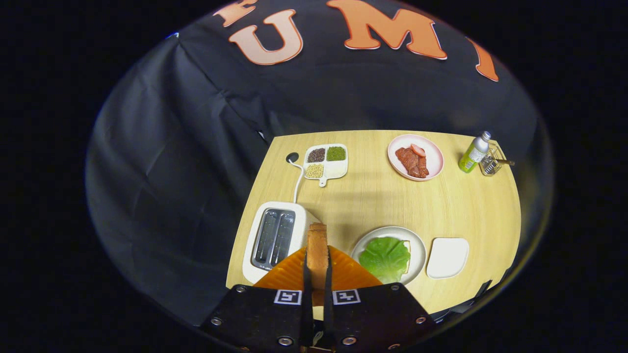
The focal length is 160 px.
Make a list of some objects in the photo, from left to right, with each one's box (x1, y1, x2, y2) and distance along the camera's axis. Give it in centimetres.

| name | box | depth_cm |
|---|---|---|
| white toaster | [242, 202, 320, 284] | 31.3 |
| white divided tray | [303, 144, 348, 187] | 53.4 |
| white round plate | [351, 226, 426, 285] | 33.0 |
| green lettuce leaf | [359, 237, 410, 284] | 33.1 |
| pink plate | [388, 134, 444, 181] | 46.4 |

